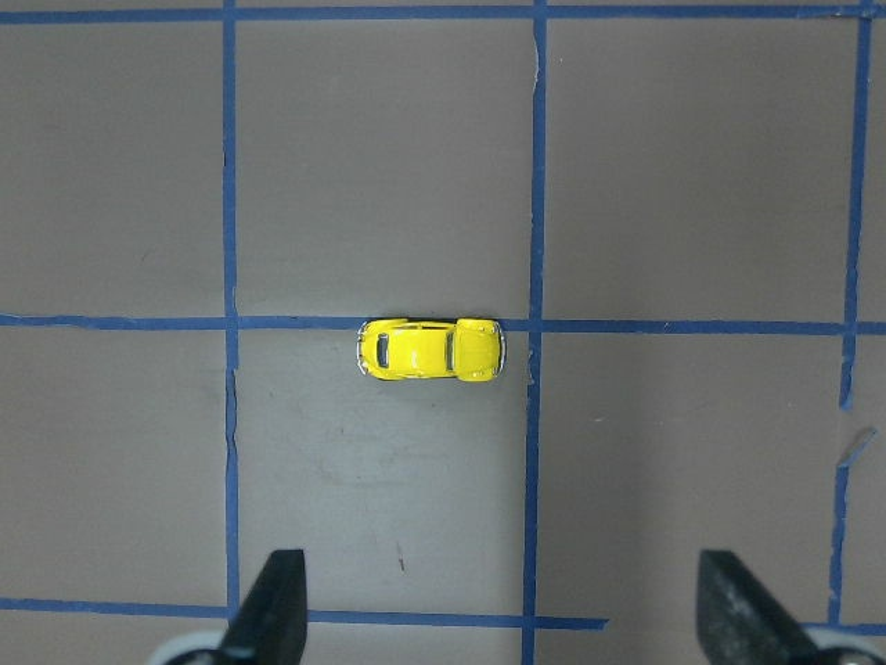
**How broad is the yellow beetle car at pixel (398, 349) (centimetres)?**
4.2 centimetres

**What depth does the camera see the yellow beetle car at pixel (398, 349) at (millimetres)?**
470 millimetres

